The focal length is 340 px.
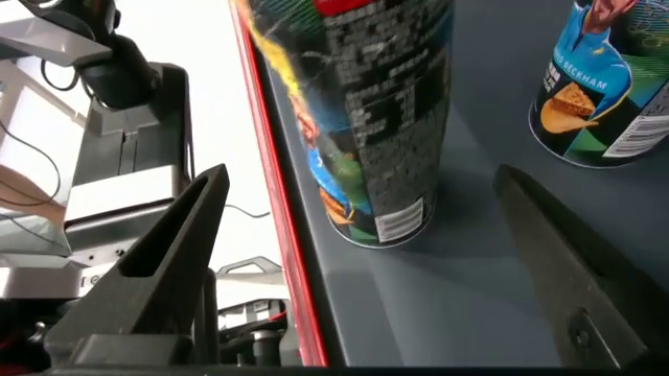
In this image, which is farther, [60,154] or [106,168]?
[60,154]

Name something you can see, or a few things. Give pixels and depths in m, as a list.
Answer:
- back can [600,85]: 0.161 m

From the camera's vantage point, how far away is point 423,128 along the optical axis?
0.386 ft

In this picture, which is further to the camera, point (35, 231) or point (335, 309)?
point (35, 231)

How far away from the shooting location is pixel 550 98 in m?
0.194

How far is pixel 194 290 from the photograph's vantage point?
9.6 centimetres

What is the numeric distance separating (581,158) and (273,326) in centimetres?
90.6

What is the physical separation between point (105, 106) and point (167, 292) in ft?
1.739

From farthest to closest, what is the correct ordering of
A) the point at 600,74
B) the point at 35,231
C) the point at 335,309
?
the point at 35,231, the point at 335,309, the point at 600,74

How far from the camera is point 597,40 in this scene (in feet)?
0.502

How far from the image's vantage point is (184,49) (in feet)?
6.461

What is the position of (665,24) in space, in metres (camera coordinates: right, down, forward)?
(0.127, -0.063, 0.129)

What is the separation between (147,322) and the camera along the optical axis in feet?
0.237

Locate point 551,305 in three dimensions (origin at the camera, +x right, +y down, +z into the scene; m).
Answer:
(0.057, 0.030, 0.088)

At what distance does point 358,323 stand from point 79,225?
39.6cm

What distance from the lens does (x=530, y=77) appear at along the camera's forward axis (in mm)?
244

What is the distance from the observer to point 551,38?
25.7 cm

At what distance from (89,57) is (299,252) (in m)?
0.410
